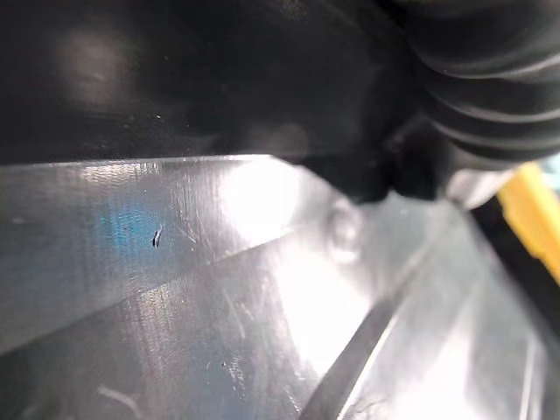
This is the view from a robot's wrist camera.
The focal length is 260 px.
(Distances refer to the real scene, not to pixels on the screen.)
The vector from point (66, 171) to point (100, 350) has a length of 52 mm.
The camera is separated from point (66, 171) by 77 mm.
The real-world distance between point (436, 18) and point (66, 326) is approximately 145 mm.
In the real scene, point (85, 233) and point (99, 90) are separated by 39 mm, point to point.
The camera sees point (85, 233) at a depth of 76 mm.
